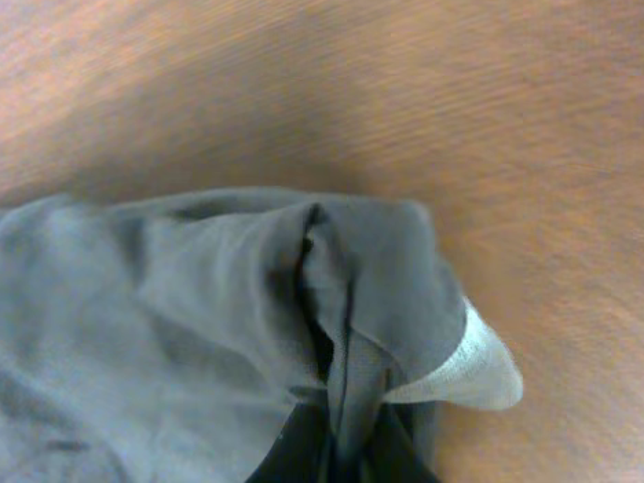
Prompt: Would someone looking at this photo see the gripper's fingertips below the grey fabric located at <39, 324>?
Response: Yes.

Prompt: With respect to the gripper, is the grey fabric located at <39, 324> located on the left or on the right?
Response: Left.

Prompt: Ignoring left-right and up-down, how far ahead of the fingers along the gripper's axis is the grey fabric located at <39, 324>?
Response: 8.1 cm.

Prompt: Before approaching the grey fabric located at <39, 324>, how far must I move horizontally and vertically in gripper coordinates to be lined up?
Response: Left by 12.8 cm / down by 4.1 cm.

